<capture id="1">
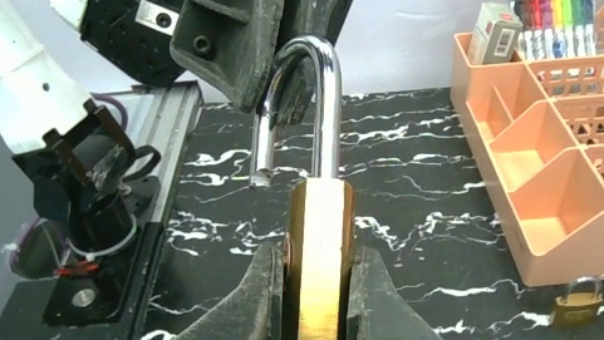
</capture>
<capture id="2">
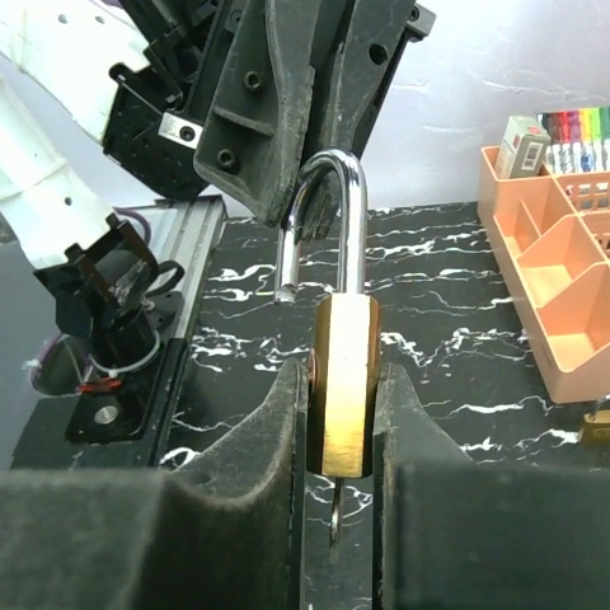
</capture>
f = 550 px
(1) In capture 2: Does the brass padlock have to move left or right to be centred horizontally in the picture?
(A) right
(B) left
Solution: B
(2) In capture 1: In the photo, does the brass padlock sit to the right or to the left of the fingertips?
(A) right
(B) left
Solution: A
